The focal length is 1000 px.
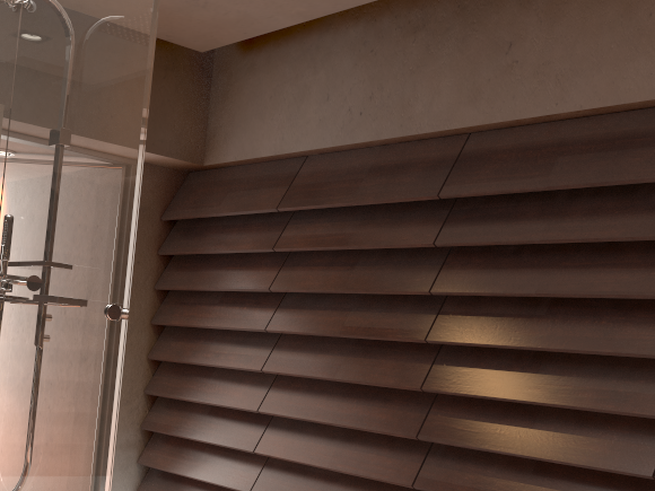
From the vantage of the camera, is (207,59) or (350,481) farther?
(207,59)

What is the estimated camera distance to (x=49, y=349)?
2.55 m

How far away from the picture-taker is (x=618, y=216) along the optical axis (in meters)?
3.44

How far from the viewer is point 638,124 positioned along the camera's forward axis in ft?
11.6

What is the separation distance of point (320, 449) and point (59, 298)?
2.00 m

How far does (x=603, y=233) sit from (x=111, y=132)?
1.70 m

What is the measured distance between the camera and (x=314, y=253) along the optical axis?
4.62 metres

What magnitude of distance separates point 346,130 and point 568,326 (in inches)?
59.1

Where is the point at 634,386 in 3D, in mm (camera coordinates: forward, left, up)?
(3305, -993, -461)

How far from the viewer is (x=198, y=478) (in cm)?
485

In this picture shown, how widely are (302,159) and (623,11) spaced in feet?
5.72

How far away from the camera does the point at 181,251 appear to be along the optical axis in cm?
524

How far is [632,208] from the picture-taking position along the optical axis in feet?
11.2

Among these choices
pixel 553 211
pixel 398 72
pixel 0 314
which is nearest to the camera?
pixel 0 314

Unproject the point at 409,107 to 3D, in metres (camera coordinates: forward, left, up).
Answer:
(4.28, -0.34, 0.57)

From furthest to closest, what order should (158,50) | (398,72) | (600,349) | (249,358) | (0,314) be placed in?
1. (158,50)
2. (249,358)
3. (398,72)
4. (600,349)
5. (0,314)

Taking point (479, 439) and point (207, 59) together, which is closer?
point (479, 439)

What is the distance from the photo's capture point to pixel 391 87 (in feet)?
14.4

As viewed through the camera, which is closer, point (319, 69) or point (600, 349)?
point (600, 349)

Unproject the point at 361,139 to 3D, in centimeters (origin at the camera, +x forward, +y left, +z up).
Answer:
(446, -15, 46)

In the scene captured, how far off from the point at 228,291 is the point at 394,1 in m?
1.63

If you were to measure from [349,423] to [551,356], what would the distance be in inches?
37.7

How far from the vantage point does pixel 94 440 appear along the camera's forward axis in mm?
2630
